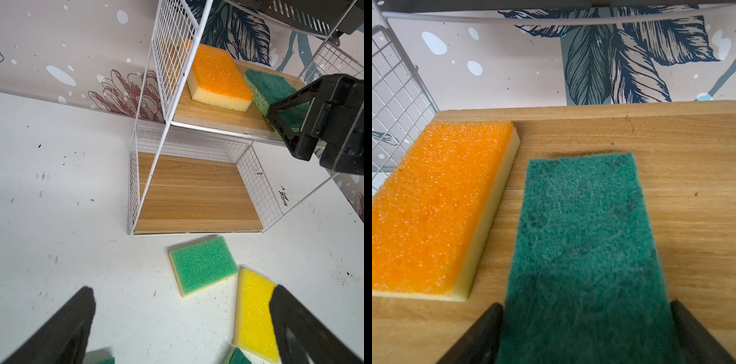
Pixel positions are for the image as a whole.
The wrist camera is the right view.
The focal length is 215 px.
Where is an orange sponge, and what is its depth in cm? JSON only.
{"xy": [420, 218], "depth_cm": 11.8}
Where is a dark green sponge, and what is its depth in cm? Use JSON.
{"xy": [585, 231], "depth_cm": 10.7}
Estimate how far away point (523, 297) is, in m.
0.091
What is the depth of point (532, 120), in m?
0.195
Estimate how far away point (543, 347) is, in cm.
8.1
